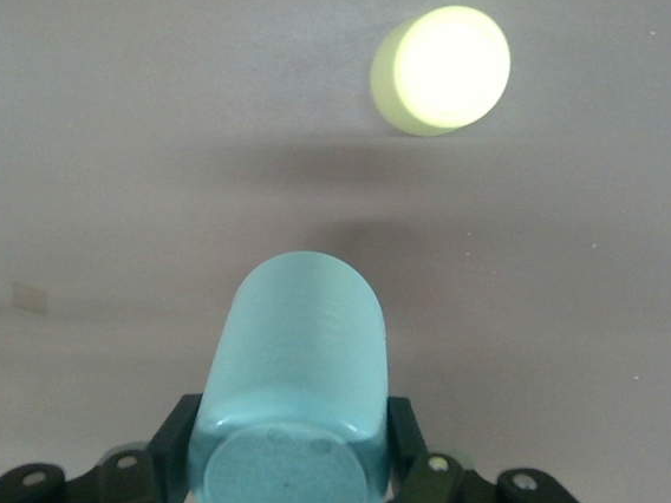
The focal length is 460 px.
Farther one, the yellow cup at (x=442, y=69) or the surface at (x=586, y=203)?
The surface at (x=586, y=203)
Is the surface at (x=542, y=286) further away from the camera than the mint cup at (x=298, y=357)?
Yes
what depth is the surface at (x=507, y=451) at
0.386 m
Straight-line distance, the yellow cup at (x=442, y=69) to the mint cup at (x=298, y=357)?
0.158 m
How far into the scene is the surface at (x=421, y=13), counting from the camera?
0.288 m
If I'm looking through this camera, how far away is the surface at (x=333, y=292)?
0.174 m
